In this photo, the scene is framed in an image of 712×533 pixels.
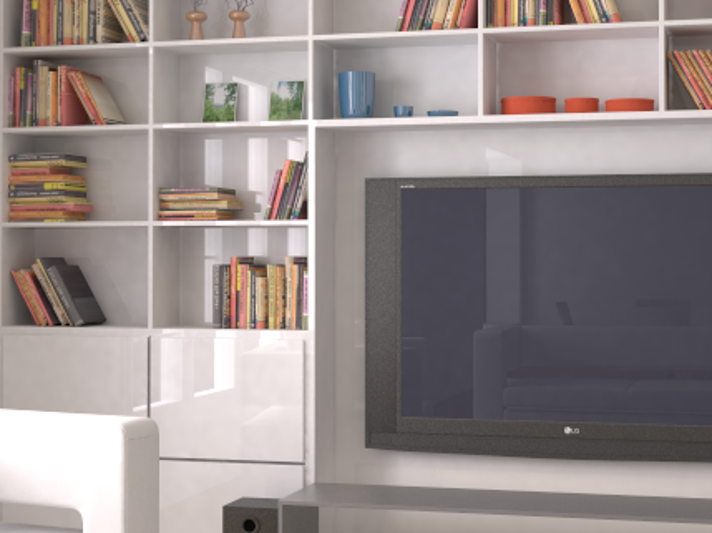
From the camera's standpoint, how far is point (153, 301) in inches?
232

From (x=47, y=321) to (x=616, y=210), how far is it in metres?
2.35

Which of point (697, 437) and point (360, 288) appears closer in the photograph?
point (697, 437)

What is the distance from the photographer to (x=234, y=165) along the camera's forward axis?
6.07 meters

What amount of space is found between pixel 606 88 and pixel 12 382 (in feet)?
8.73

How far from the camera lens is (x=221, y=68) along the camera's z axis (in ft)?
20.0

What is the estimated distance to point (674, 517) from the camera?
4912 millimetres

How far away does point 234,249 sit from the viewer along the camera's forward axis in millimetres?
6073

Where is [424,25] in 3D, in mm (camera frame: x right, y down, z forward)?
(262, -927, 5641)

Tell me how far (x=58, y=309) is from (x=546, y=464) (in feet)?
6.81

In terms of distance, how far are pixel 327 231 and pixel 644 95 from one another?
4.41 feet

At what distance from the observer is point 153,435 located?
426cm

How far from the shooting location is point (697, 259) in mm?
5490

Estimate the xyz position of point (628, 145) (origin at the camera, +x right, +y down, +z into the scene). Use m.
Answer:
(1.05, -0.47, 5.63)

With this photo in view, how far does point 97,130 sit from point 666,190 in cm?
227

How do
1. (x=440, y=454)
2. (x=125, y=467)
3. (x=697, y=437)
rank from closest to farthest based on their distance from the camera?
(x=125, y=467), (x=697, y=437), (x=440, y=454)

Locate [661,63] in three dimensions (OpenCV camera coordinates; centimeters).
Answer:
(111, -74, 532)

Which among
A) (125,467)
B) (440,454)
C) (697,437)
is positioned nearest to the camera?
(125,467)

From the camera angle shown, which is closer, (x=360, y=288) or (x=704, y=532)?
(x=704, y=532)

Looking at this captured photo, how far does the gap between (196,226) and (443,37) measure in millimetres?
1277

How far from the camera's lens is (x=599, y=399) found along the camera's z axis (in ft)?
18.3

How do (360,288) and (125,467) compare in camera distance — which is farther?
(360,288)

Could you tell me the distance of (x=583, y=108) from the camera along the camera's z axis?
18.0 feet
